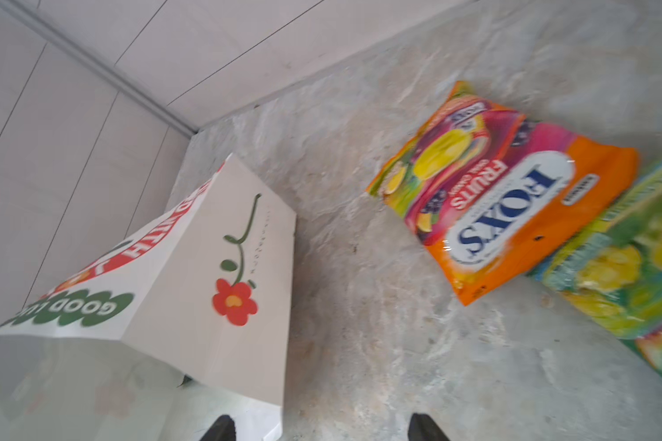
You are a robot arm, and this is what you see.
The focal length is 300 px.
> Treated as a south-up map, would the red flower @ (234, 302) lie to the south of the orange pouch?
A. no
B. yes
A
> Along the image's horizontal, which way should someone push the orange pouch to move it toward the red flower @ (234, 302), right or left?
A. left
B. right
A
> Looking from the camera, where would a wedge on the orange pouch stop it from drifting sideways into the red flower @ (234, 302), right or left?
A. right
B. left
B
